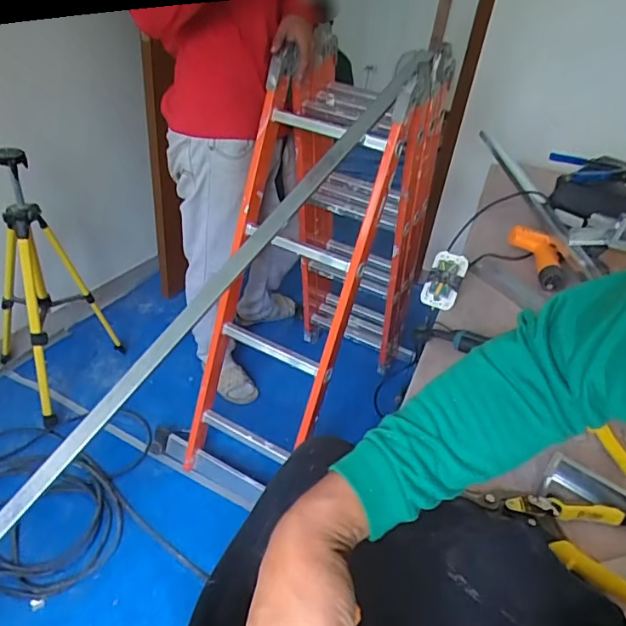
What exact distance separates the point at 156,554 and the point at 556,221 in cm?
128.0

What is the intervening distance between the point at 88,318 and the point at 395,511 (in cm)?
159.9

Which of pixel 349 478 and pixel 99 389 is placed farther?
pixel 99 389

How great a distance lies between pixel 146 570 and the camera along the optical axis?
1.215 meters

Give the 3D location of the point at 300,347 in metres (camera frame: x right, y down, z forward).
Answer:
(-0.050, 0.138, 2.067)

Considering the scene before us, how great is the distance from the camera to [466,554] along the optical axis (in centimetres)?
46.9

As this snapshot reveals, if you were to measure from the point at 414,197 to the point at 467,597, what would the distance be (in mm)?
905

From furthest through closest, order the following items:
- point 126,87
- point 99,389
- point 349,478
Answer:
point 99,389 → point 126,87 → point 349,478

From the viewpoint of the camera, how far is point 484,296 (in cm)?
104.2

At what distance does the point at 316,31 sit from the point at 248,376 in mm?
1061

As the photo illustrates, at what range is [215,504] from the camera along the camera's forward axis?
1.384 m

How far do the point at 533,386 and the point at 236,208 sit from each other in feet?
3.262

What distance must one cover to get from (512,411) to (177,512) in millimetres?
1181

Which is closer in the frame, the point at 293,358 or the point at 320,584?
the point at 320,584

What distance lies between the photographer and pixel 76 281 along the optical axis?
1484 mm

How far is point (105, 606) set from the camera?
3.778ft

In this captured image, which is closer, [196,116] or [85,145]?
[196,116]

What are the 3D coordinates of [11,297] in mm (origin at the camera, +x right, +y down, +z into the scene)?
(-873, -46, 1490)

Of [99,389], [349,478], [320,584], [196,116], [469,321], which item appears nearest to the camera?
[320,584]

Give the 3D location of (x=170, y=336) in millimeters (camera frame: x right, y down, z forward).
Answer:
(-264, 43, 952)

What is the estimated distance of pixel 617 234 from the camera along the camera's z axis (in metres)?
1.041

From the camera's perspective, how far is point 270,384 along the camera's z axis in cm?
170.2

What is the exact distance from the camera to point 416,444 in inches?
14.48
